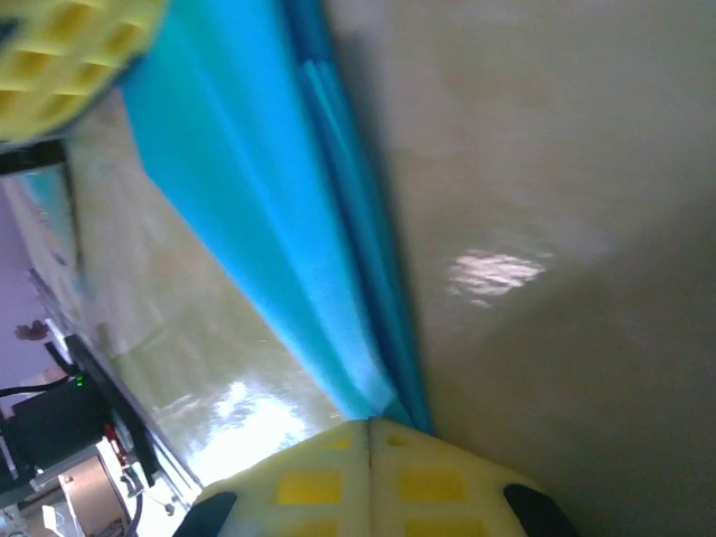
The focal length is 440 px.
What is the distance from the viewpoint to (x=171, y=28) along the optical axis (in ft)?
0.32

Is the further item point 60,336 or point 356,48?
point 60,336

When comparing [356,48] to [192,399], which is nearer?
[356,48]

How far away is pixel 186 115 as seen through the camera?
10.7 centimetres

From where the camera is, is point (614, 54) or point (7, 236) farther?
point (7, 236)

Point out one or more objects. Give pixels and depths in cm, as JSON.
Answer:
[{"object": "folded layers", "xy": [258, 190], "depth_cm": 9.2}]

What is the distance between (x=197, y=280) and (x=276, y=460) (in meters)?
0.09

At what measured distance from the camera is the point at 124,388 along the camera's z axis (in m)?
0.33

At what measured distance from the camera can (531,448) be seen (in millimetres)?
66

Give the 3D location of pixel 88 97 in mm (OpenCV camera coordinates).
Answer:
(-69, -44, 110)

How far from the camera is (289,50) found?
7.0 centimetres

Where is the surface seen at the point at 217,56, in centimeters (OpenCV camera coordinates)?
(-2.9, -4.2, 8.6)

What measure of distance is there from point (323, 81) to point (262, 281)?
0.05 m

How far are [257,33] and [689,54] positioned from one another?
2.44 inches

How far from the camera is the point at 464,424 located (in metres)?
0.07

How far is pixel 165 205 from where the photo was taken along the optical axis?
144 mm

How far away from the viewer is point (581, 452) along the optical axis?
60 millimetres

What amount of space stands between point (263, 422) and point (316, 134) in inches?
4.10
